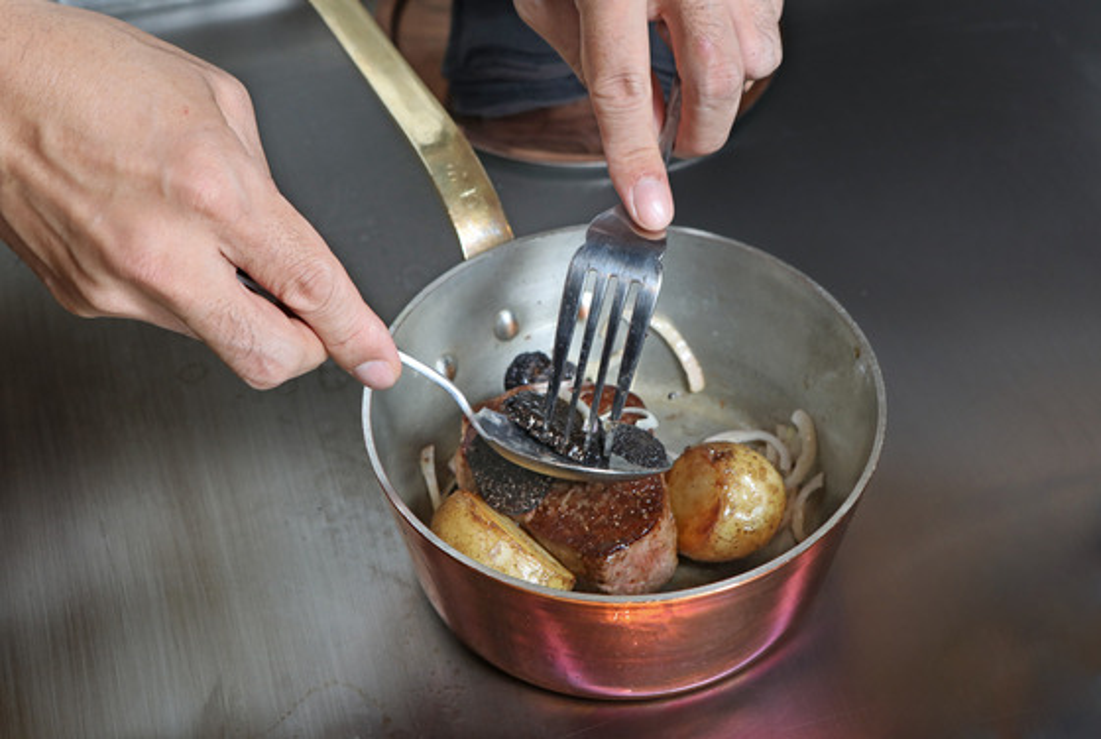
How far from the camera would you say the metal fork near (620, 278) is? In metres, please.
0.457 metres
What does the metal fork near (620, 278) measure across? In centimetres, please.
2.6 centimetres
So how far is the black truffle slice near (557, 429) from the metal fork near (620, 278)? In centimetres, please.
5.2 centimetres
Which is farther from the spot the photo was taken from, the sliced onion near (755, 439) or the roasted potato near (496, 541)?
The sliced onion
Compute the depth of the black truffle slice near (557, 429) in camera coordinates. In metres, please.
0.478 metres
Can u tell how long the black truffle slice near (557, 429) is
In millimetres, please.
35 millimetres
